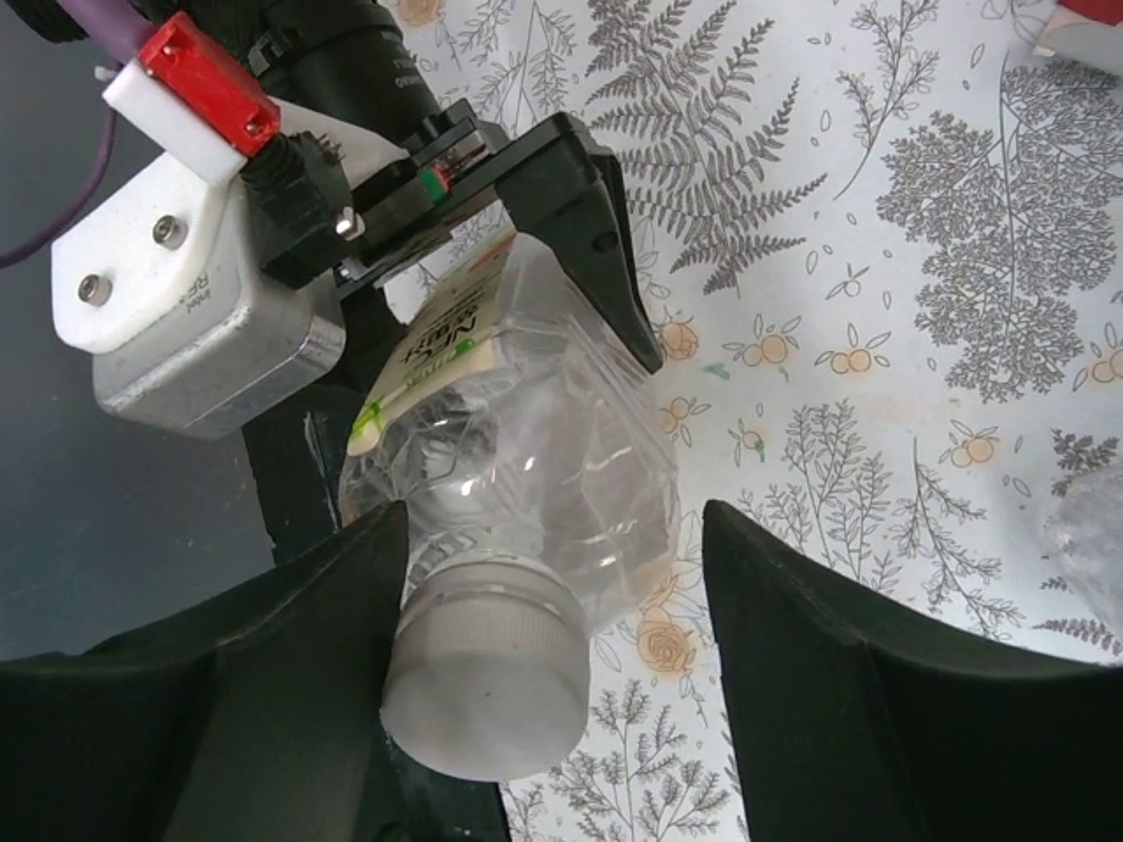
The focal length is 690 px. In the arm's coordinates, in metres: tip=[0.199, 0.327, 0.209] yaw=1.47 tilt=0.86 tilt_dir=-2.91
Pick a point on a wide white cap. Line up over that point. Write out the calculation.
Wide white cap: pixel (485, 693)
Where the gripper would land: (565, 512)
Offset right in the picture ≈ -0.002 m
Offset up in the picture ≈ -0.027 m
Picture right, in the arm's axes = (cos(yaw), sin(yaw)) = (cos(1.47), sin(1.47)) = (0.101, 0.995)
Picture up, in the arm's axes = (-sin(yaw), cos(yaw)) = (-0.995, 0.101)
Move = offset right × picture right + offset up × picture up = -0.002 × (0.101, 0.995) + (-0.027) × (-0.995, 0.101) = (0.027, -0.005) m
Target = tip + move = (0.199, 0.327) + (0.027, -0.005) = (0.226, 0.322) m
Distance to move = √(0.027² + (-0.005)²) = 0.027 m
Lined up before the move (within 0.02 m)? 0.027 ≥ 0.02, so no
